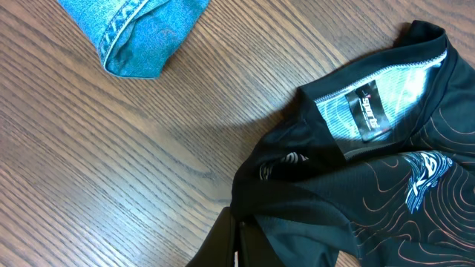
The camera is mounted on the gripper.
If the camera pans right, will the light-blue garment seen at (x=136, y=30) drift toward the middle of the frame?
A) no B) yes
A) no
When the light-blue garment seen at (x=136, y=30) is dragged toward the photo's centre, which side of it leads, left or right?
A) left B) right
B) right
